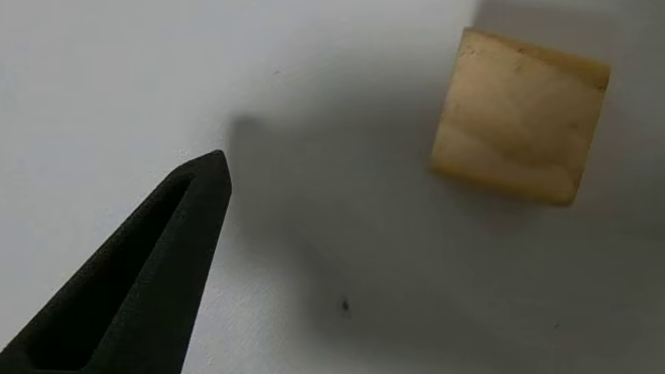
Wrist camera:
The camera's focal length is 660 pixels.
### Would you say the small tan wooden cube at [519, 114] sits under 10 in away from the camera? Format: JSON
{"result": true}

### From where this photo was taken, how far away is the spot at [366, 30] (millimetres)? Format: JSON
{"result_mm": 136}

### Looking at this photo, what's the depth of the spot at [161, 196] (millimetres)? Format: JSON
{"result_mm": 105}

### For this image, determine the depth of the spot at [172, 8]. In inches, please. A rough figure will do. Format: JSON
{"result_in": 6}

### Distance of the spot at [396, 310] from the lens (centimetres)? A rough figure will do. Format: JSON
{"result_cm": 14}

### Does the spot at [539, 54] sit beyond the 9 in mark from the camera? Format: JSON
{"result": false}

